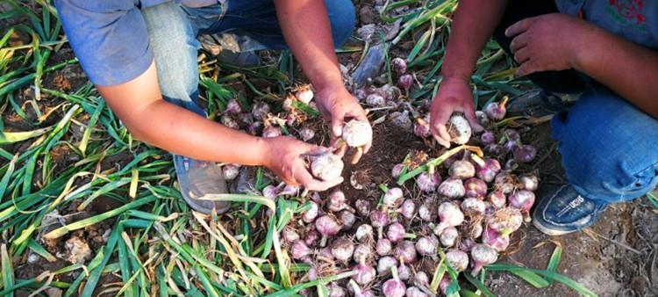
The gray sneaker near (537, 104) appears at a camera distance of 5.3 feet.
